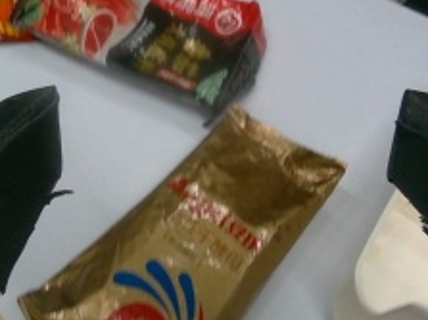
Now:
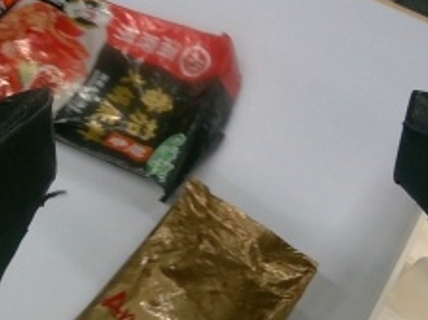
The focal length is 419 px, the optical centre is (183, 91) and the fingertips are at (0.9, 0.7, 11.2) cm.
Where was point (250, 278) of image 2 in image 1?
[287, 180]
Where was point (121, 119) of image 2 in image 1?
[168, 60]
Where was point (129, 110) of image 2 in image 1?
[174, 53]
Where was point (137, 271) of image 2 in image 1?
[196, 164]
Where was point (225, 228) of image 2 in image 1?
[262, 145]
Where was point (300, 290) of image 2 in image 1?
[330, 188]
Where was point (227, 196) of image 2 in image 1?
[263, 121]
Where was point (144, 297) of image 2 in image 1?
[203, 183]
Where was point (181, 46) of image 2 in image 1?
[216, 9]
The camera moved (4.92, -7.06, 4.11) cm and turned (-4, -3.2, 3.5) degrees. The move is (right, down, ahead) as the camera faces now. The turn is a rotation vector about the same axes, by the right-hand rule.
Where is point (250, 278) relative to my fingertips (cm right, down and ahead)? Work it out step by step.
Match in image 1: (287, 180)
Lens distortion: small
With the camera's turn undone = (287, 180) rotated by (4, 3.2, -3.5) degrees = (315, 144)
Shift in y = 144 - 278 = -134 px
Pixels from centre = 144 - 91 = 53 px
Depth = (focal length × move down - pixels from centre × move ahead) / shift = (419 × (-7.06) - 53 × 4.11) / (-134) = (-2958.14 - 217.83) / (-134) = -3175.97 / (-134) = 23.7 cm
Right of the camera = (x - centre x) × depth / focal length = (250 - 183) × 23.7 / 419 = 3.8 cm
Down from the camera = (y - centre y) × depth / focal length = (278 - 91) × 23.7 / 419 = 10.6 cm
From the fingertips = (right, down, depth) - fingertips = (3.8, 10.6, 23.7) - (0.9, 0.7, 11.2) = (2.9, 9.9, 12.5) cm
Would the fingertips close on that exact spot? no
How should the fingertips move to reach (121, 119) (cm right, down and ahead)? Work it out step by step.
Match in image 1: (168, 60)
Lens distortion: small
With the camera's turn undone = (168, 60) rotated by (4, 3.2, -3.5) degrees = (189, 31)
Shift in y = 31 - 119 = -88 px
Pixels from centre = 31 - 91 = -60 px
Depth = (focal length × move down - pixels from centre × move ahead) / shift = (419 × (-7.06) - (-60) × 4.11) / (-88) = (-2958.14 - (-246.6)) / (-88) = -2711.54 / (-88) = 30.8 cm
Right of the camera = (x - centre x) × depth / focal length = (121 - 183) × 30.8 / 419 = -4.6 cm
Down from the camera = (y - centre y) × depth / focal length = (119 - 91) × 30.8 / 419 = 2.1 cm
From the fingertips = (right, down, depth) - fingertips = (-4.6, 2.1, 30.8) - (0.9, 0.7, 11.2) = (-5.5, 1.4, 19.6) cm
Would the fingertips close on that exact spot? no
